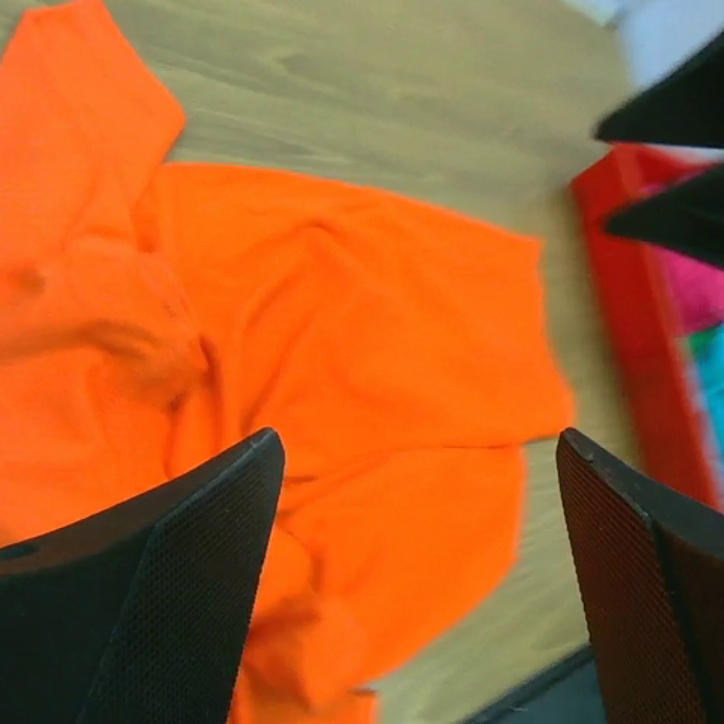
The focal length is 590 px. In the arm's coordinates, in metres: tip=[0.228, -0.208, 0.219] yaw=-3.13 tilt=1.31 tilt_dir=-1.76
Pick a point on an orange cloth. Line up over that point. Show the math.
Orange cloth: pixel (154, 309)
Going straight down, the gripper lands at: (184, 518)
Gap right in the picture ≈ -0.038 m
Gap up in the picture ≈ 0.094 m
Picture right, in the arm's axes = (cos(yaw), sin(yaw)) = (cos(-3.13), sin(-3.13)) = (-1.000, -0.012)
Picture up, in the arm's axes = (-sin(yaw), cos(yaw)) = (0.012, -1.000)
Move = gap right · picture right + gap up · picture up = -0.038 · (-1.000, -0.012) + 0.094 · (0.012, -1.000) = (0.039, -0.094) m
Target = tip + move = (0.228, -0.208) + (0.039, -0.094) = (0.267, -0.302) m
Length of the move = √(0.039² + (-0.094)²) = 0.102 m
Lined up before the move (within 0.02 m)? 0.102 ≥ 0.02, so no
